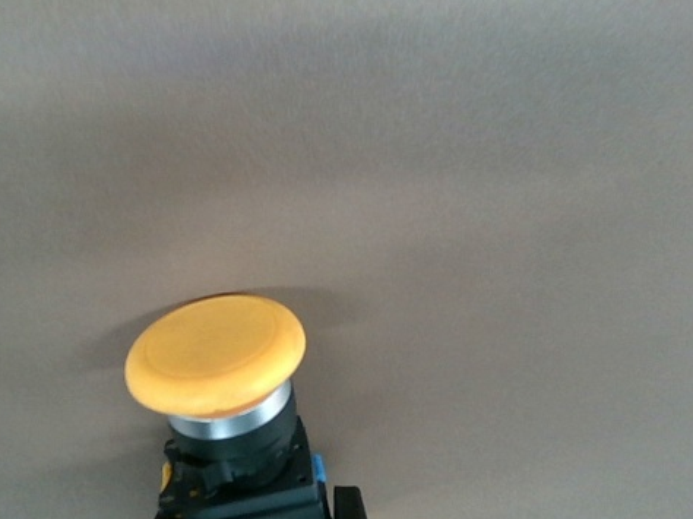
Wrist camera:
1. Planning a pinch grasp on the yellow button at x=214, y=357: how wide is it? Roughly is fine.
~0.04 metres.
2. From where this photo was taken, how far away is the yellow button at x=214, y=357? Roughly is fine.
~0.12 metres.
